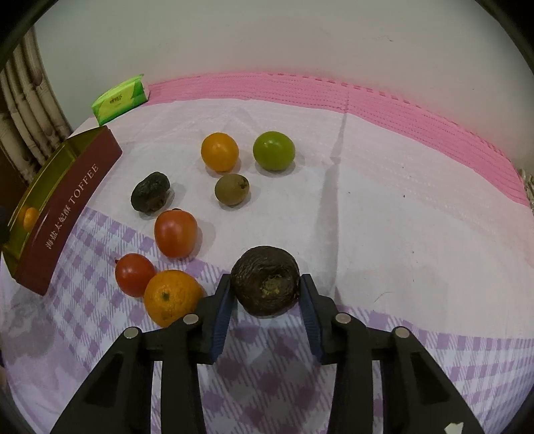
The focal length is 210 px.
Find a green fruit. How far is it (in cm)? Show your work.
Location: (274, 151)
Edges: (252, 150), (295, 153)
Span in the image = √((295 - 252)² + (153 - 150)²) = 43 px
Actual span ≈ 3.6 cm
Depth = focal length · actual span / span in the image = 210 · 3.6 / 43 = 17.6 cm
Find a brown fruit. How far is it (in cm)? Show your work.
Location: (232, 189)
Edges: (219, 201), (244, 176)
Span in the image = √((244 - 219)² + (201 - 176)²) = 35 px
Actual span ≈ 2.7 cm
Depth = focal length · actual span / span in the image = 210 · 2.7 / 35 = 16.2 cm
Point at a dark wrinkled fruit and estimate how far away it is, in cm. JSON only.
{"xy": [265, 284], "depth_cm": 10.8}
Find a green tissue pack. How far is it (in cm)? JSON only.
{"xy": [120, 98], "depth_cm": 29.8}
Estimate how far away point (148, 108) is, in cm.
31.0
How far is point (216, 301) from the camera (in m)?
0.091
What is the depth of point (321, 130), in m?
0.218
